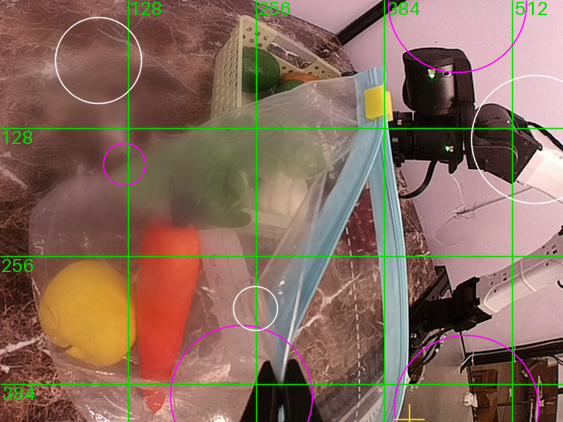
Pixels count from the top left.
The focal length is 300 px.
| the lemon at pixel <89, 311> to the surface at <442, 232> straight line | 0.784 meters |
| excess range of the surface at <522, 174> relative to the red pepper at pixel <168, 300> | 0.059 meters |
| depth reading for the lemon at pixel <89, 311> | 0.169 meters |
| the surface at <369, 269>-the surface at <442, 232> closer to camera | The surface at <369, 269> |
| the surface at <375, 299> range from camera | 0.472 meters |
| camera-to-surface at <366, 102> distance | 0.117 meters |
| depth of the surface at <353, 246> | 0.474 meters |
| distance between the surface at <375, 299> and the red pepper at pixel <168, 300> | 0.380 meters |
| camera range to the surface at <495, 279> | 0.420 meters |
